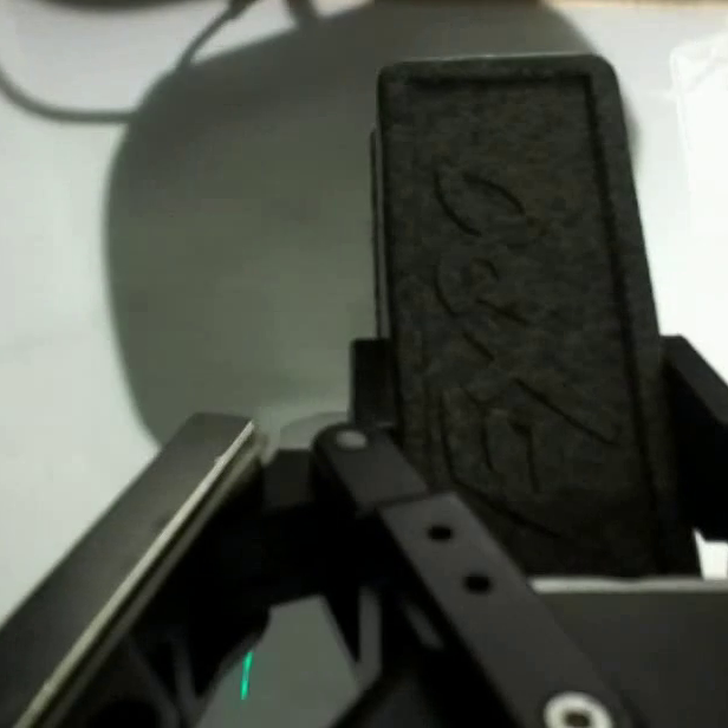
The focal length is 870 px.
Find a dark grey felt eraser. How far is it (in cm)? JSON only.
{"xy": [519, 322], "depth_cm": 15.5}
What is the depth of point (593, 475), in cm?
14.3
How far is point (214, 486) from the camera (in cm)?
11.0
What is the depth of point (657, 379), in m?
0.149
